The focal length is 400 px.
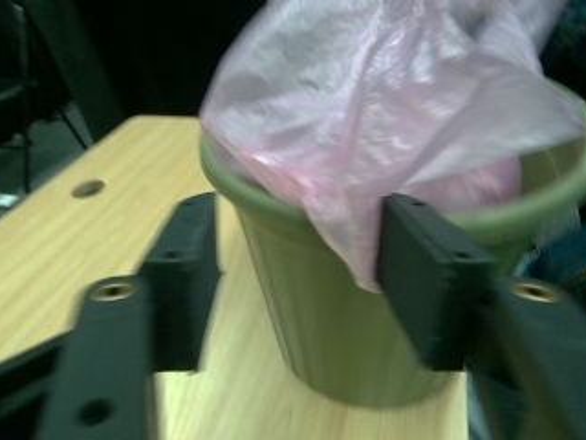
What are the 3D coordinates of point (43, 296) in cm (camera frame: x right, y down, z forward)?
(-27.3, 8.3, 41.4)

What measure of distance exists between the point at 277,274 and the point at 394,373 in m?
0.105

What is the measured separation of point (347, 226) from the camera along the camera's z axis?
0.118 meters

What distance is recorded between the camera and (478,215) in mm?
164

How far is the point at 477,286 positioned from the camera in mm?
77

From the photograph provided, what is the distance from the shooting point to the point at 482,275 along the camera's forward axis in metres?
0.076

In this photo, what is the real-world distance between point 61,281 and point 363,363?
1.160ft

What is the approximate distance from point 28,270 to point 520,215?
49.6 cm

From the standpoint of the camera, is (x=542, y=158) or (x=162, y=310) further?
(x=542, y=158)

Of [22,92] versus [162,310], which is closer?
[162,310]

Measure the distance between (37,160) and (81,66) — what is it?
89.2 cm

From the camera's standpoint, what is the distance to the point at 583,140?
0.213 metres

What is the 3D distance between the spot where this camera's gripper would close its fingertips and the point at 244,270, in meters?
0.318

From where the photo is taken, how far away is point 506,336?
0.067 metres

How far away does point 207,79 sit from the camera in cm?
143.0

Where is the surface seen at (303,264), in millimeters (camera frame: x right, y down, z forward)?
(5, 23, 202)

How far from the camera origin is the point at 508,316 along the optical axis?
67 millimetres

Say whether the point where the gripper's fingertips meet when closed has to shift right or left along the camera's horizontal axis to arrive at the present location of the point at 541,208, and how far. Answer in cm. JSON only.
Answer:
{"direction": "right", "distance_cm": 10.0}

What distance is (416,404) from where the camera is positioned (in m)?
0.301

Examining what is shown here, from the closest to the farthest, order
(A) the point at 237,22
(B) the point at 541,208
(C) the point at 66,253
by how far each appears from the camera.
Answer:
1. (B) the point at 541,208
2. (C) the point at 66,253
3. (A) the point at 237,22

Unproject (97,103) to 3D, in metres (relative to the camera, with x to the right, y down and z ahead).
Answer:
(-0.794, -0.473, 1.563)

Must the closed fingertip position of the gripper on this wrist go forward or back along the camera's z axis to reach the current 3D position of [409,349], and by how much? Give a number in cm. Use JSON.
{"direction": "forward", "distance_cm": 12.7}

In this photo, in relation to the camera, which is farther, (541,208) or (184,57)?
(184,57)

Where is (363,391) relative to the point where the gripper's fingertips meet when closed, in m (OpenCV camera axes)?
(0.047, 0.113, 0.168)

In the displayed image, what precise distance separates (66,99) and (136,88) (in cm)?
117.4

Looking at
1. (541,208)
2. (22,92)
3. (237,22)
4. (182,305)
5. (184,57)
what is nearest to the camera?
(182,305)

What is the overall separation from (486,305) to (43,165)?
7.901 ft
